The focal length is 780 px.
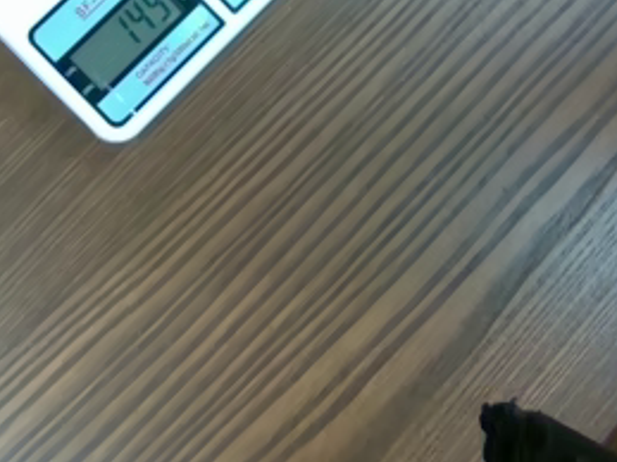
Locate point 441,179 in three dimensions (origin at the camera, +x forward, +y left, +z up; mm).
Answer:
(376, -59, 24)

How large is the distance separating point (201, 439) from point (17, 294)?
0.101m

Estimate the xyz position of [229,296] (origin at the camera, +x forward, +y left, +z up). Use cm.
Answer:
(34.4, 3.6, -2.9)

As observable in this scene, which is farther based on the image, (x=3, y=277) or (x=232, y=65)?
(x=232, y=65)

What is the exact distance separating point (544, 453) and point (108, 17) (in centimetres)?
26.5

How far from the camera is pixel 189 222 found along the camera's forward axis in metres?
0.339

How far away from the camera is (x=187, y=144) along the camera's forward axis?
340mm

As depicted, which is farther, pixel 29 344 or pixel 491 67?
pixel 491 67

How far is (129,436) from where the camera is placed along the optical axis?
328 millimetres

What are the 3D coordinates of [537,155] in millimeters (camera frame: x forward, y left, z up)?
(391, -104, 36)

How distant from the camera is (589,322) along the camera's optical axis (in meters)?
0.396

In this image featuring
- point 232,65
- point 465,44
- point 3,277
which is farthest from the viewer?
point 465,44

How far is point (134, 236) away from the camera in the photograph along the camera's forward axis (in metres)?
0.331

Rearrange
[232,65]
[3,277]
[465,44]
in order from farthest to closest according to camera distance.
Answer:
[465,44]
[232,65]
[3,277]

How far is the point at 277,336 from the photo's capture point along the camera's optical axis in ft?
1.148

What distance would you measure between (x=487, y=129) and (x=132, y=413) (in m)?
0.208

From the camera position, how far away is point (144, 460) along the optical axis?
33.0 centimetres

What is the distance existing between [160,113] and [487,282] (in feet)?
0.552

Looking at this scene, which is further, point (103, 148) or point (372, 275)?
point (372, 275)

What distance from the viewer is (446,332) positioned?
0.374 meters

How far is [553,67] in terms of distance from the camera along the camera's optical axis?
396mm

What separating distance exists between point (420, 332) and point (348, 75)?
0.397ft

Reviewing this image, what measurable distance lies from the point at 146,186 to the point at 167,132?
26 millimetres
